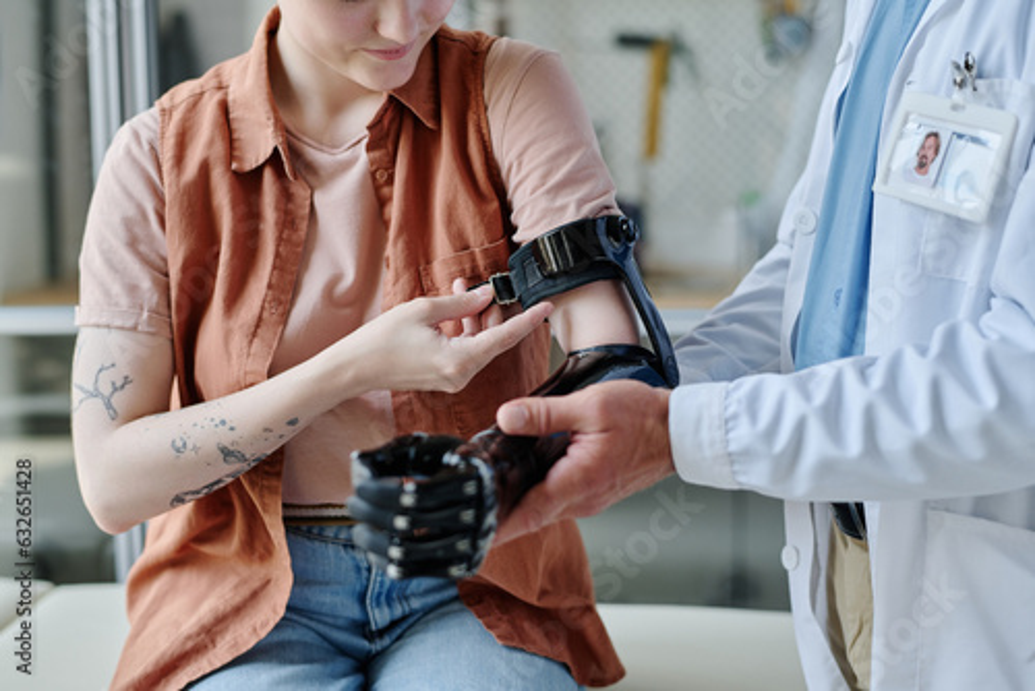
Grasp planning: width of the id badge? Approximately 10 cm
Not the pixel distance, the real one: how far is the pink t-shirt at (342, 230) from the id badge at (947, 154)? Approximately 48 cm
